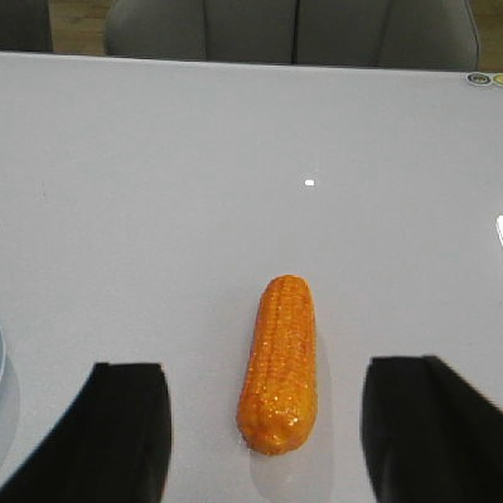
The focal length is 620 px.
Question: teleop here, will the corn fit between the pads at 3 centimeters open?
Answer: No.

Question: the depth at the corn? Measure in centimeters. Answer in a sentence.
Answer: The corn has a depth from the camera of 34.9 centimeters.

